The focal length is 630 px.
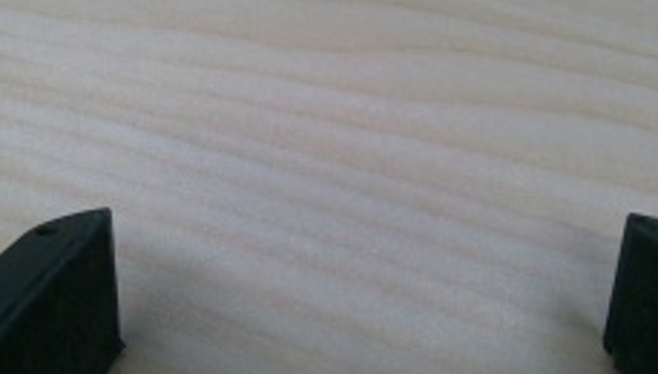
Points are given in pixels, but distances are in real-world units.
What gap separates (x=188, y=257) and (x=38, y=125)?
0.140ft

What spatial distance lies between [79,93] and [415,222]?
0.072 meters

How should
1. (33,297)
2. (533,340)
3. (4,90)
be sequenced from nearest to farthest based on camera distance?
(33,297), (533,340), (4,90)

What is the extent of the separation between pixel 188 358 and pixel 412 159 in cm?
5.4

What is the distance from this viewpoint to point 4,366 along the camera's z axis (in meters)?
0.059

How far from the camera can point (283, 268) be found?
0.107 meters

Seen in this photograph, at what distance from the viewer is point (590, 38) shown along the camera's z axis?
13.8 centimetres

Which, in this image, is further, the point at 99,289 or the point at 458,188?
the point at 458,188

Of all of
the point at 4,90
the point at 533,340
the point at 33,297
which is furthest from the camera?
the point at 4,90

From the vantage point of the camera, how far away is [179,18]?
0.446ft

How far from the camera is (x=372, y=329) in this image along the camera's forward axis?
0.103 m

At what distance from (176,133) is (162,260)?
27mm

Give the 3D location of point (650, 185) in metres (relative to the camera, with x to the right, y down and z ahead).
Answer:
(0.060, 0.000, 0.119)

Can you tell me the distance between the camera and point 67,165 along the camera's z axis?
116mm

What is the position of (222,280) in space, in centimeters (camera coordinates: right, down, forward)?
(-1.8, 1.6, 10.6)

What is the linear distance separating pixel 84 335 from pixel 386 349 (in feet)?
0.156

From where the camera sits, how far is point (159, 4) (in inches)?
5.42

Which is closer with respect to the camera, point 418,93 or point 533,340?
point 533,340

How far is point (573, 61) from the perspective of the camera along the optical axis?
0.134 m

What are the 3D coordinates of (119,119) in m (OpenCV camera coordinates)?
(-0.042, -0.013, 0.122)

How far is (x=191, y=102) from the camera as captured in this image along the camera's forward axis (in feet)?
0.408

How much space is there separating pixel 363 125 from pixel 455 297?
3.8 cm
